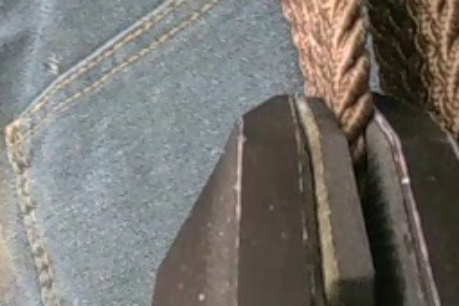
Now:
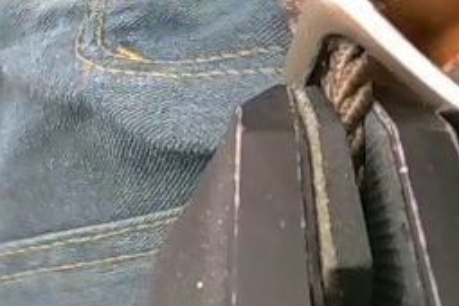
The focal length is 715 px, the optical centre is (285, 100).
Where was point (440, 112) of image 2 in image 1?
moved
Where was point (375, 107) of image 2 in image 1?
moved
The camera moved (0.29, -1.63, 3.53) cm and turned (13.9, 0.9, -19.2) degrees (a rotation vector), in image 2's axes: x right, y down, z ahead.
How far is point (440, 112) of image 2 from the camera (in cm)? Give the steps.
Match in image 1: it moved, so can't triangulate
Estimated depth ≈ 8.4 cm
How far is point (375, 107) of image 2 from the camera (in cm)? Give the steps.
Match in image 1: it moved, so can't triangulate
Estimated depth ≈ 8.5 cm
